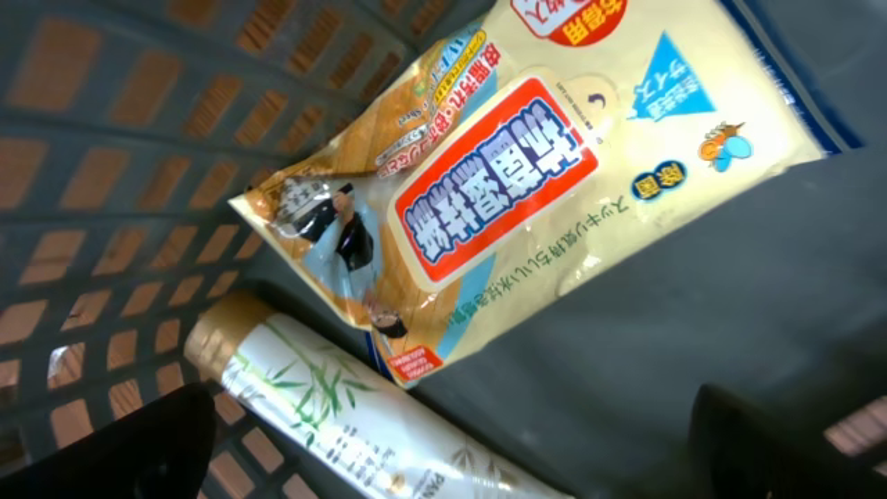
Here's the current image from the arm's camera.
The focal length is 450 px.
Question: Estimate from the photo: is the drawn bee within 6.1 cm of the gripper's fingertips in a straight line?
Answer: No

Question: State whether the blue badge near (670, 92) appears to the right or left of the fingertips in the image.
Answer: Right

